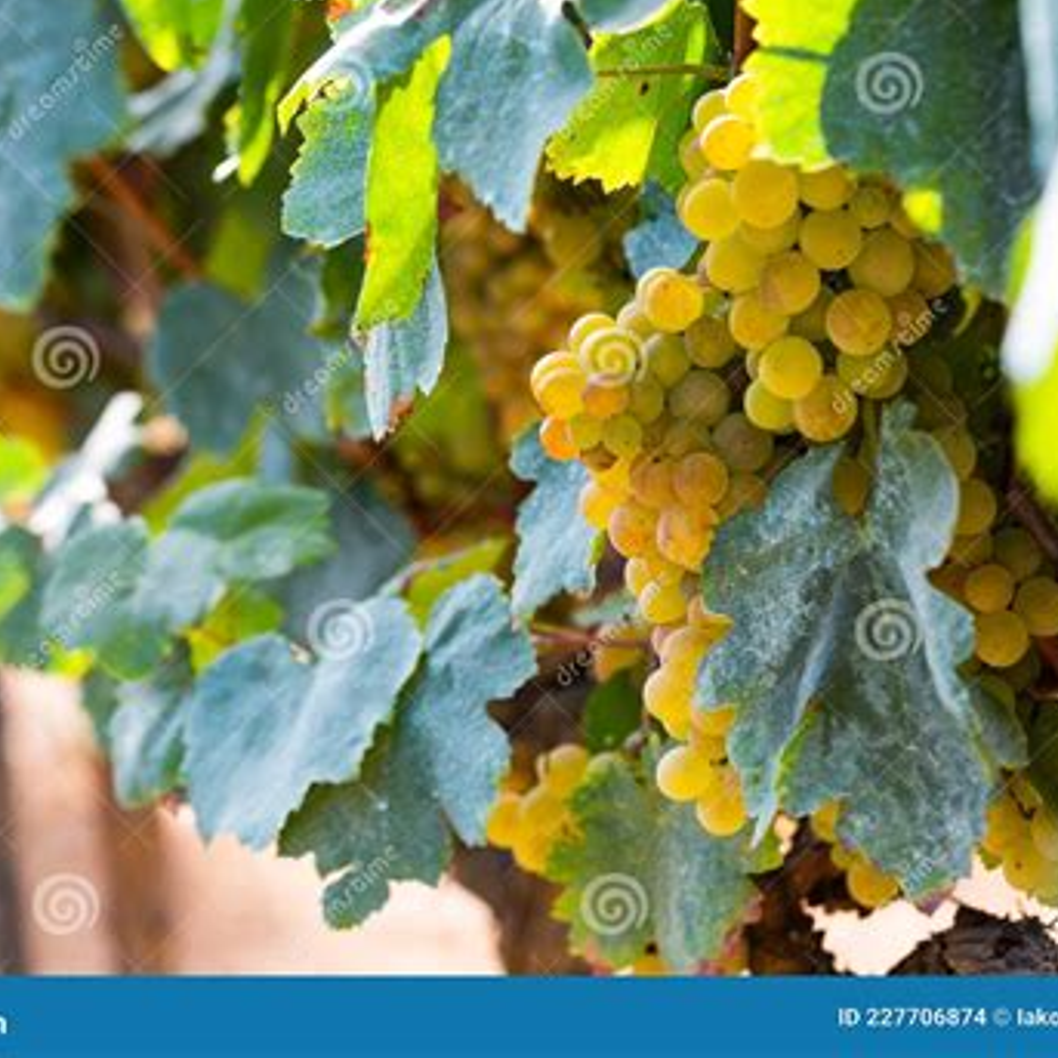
Estimate the bunch of grapes at (735,387)'s real width, not how big it looks in the image.
Something like 4.2 in.
I need the length of the grape leaf at (859,664).
It's 4.9 in long.
From end to end, how long is the bunch of grapes at (735,387)?
close to 7.9 in
